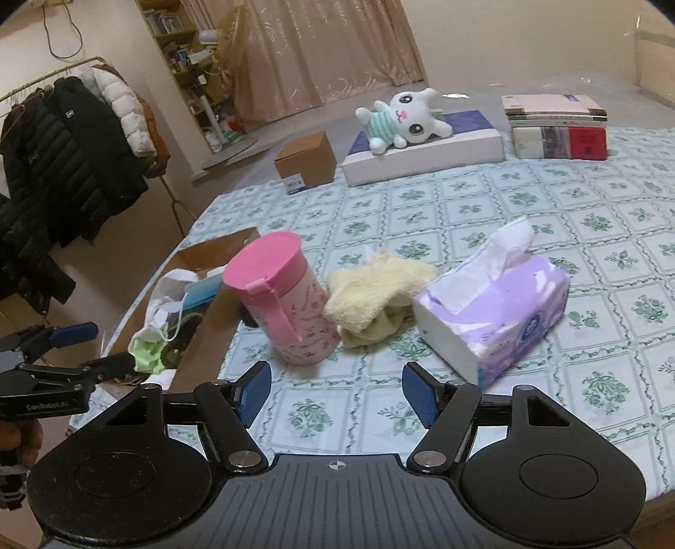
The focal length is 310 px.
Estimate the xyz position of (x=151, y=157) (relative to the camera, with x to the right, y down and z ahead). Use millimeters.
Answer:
(-782, -565, 1082)

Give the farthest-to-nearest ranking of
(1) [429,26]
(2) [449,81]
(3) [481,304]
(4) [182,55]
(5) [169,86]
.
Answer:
(4) [182,55] > (5) [169,86] > (2) [449,81] > (1) [429,26] > (3) [481,304]

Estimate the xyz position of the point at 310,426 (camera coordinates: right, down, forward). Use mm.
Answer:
(-26, 139, 304)

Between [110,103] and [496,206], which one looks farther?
[110,103]

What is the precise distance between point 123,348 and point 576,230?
73.9 centimetres

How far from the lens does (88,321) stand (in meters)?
1.209

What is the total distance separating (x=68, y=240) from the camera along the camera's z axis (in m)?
1.079

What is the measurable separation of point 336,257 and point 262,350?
0.628 feet

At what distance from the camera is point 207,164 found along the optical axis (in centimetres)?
173.1

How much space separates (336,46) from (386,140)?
170.0 centimetres

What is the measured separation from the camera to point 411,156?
0.603 m

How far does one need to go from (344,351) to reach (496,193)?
379 mm

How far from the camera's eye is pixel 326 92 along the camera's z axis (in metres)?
1.910

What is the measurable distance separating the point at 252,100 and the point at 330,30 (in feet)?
2.628

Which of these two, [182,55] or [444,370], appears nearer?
[444,370]

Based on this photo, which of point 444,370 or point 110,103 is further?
point 110,103

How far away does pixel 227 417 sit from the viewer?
72mm

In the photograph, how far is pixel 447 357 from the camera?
0.937ft

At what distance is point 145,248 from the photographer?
1.553 metres

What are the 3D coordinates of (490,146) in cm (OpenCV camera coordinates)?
(31.4, -29.4, 53.9)

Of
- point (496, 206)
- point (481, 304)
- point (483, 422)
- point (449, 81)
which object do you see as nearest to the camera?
point (483, 422)

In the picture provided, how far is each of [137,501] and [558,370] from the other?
317mm

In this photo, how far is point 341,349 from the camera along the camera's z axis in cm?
36.7
